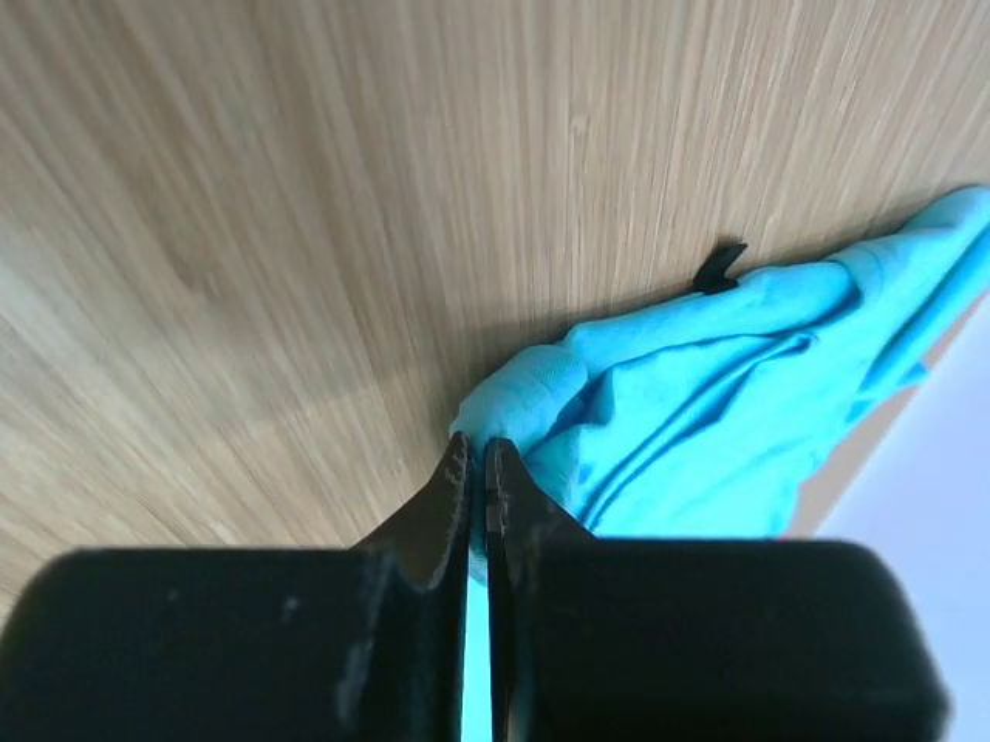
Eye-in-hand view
Measured from the fingertips, the turquoise cloth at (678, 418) is 12.9 cm away.
